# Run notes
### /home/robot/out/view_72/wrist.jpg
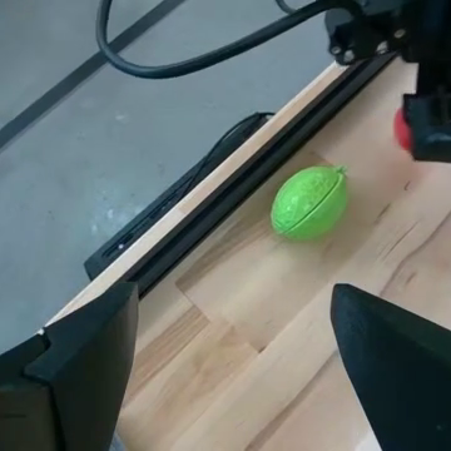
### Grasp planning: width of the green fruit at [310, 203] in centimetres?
5.7

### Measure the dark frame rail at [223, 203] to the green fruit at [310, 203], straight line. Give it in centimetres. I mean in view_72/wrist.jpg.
7.4

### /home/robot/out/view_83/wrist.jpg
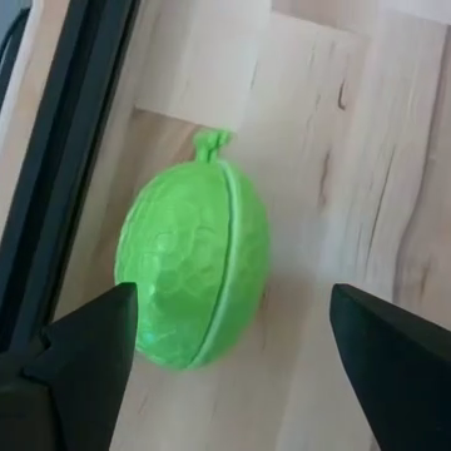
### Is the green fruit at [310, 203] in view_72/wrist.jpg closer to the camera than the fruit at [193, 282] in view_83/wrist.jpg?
no

